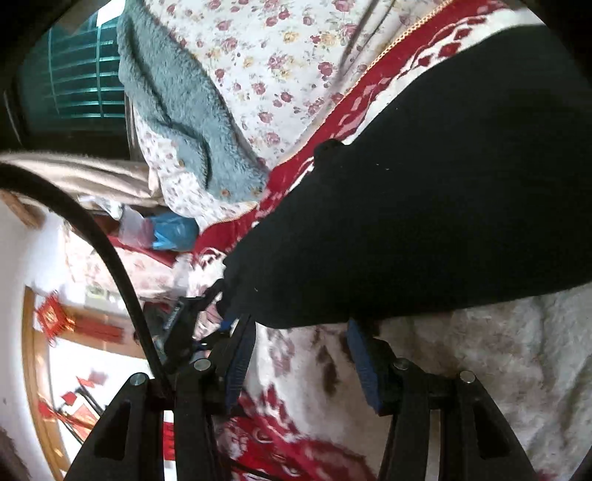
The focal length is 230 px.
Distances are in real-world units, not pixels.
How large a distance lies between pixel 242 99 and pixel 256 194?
24.7 cm

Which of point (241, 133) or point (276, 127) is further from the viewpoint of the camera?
point (241, 133)

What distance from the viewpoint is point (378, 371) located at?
0.075m

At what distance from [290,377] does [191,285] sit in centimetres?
67.8

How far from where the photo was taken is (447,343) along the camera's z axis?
0.257 feet

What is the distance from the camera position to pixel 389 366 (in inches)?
3.00

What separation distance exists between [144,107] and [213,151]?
0.817 ft

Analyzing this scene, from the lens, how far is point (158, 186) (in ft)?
2.839

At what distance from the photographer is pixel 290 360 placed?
0.206 meters

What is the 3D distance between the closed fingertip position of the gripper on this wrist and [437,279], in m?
0.079

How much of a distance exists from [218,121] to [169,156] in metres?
0.325

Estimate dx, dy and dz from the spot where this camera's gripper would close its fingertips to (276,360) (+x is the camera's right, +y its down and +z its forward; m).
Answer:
(-0.024, 0.071, 0.102)

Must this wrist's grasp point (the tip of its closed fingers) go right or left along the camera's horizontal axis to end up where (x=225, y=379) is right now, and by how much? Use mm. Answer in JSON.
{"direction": "left", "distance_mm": 27}

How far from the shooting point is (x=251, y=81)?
0.311m

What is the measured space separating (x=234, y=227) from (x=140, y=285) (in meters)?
1.312

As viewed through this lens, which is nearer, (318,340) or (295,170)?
(318,340)

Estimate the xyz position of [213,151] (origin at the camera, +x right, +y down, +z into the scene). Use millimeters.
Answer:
(-205, -268, 477)

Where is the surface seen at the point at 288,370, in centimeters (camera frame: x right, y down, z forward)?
(-0.9, 10.6, 20.6)

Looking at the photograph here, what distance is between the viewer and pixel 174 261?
43.63 inches

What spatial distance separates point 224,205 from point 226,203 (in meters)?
0.028

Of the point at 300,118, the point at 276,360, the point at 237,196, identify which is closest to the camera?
the point at 276,360

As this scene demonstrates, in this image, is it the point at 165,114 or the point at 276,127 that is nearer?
the point at 276,127

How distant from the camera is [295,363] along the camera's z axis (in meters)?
0.198

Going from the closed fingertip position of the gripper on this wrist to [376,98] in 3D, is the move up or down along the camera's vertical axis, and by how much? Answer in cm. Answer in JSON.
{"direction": "up", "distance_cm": 19.7}

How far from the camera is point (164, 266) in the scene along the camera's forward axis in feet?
4.811

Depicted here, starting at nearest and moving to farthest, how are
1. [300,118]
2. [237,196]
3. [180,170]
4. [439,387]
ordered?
[439,387] → [300,118] → [237,196] → [180,170]

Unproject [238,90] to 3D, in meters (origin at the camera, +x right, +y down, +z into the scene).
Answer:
(-0.117, -0.333, 0.337)
